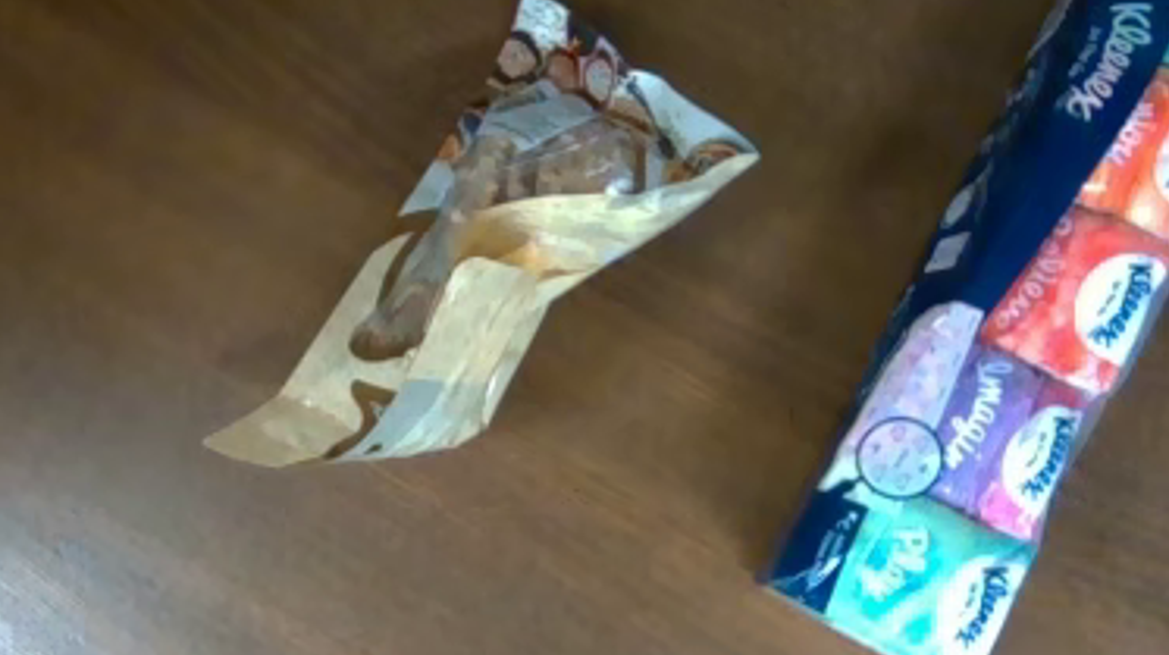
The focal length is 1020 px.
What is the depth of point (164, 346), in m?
0.430
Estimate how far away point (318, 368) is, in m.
0.414
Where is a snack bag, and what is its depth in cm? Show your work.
Position in the image: (587, 155)
Edges: (370, 456), (642, 73)
Apparent size = sqrt((642 - 370)^2 + (456 - 73)^2) = 470 px
Physical size ≈ 16.6 cm
Distance = focal length * physical size / apparent size = 1020 * 16.6 / 470 = 36.0 cm
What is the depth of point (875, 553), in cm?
33.3
